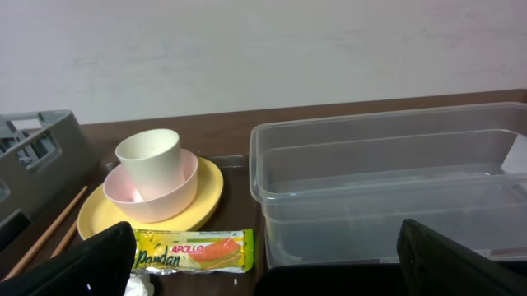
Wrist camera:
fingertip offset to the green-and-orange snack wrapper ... 0.090 metres to the left; 0.138 metres down; 0.129 metres forward
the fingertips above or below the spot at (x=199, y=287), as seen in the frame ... above
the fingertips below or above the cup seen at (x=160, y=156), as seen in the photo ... below
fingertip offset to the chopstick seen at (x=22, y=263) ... 0.266 metres to the left; 0.170 metres down; 0.141 metres forward
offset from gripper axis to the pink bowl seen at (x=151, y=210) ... 0.131 metres to the left; 0.127 metres down
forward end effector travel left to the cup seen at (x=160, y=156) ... 0.194 metres
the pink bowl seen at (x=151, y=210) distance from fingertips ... 0.257 metres
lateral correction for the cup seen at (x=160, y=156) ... left
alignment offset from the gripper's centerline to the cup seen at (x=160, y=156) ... 0.114 metres to the left; 0.062 metres down
